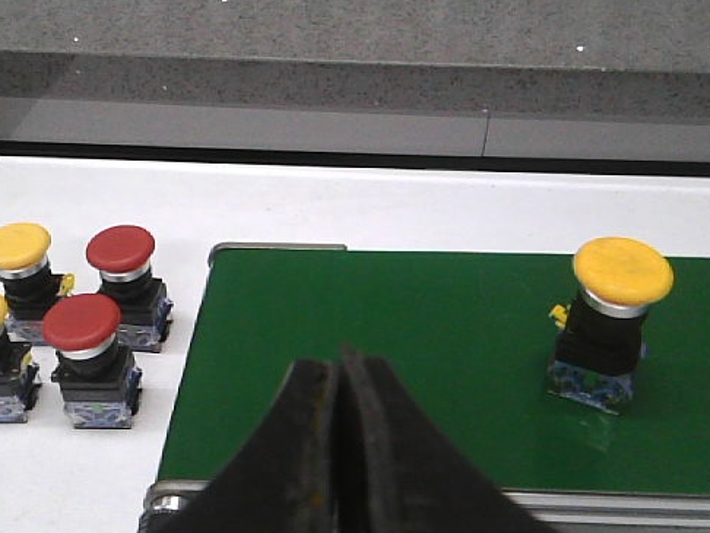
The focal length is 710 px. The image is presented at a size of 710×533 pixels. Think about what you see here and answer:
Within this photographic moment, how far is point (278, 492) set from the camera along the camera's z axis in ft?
0.249

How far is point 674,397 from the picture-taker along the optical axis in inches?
13.27

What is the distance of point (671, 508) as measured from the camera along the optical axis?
303 millimetres

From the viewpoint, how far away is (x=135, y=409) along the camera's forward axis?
1.336 feet

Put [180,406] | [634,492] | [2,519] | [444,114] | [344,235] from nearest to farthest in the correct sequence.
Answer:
[634,492]
[180,406]
[2,519]
[344,235]
[444,114]

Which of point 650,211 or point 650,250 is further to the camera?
point 650,211

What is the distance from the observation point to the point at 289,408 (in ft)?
0.326

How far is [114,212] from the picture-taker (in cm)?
54.5

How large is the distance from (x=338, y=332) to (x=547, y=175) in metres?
0.298

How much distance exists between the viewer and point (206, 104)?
1.863 ft

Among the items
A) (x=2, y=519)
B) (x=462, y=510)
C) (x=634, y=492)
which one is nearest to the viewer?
(x=462, y=510)

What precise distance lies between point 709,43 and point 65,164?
0.524 meters

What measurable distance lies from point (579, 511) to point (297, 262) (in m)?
0.191

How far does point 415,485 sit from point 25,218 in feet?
1.743

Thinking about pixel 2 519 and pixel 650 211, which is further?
pixel 650 211

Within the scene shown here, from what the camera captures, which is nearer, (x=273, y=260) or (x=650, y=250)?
(x=650, y=250)

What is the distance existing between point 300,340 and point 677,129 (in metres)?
0.370

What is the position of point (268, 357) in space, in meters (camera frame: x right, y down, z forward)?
(-0.043, 0.045, 0.354)

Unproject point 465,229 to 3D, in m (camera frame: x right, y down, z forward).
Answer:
(0.082, -0.027, 0.537)

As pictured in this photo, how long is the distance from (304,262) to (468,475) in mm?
328

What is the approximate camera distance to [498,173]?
1.945 feet

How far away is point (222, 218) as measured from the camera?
0.543 meters

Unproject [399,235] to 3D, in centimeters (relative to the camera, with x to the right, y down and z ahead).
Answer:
(3.3, -2.3, 53.1)
